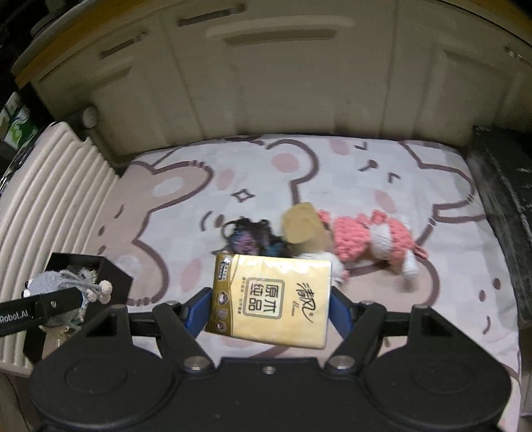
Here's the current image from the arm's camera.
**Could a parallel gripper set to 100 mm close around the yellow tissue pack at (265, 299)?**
yes

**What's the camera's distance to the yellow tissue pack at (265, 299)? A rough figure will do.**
13 cm

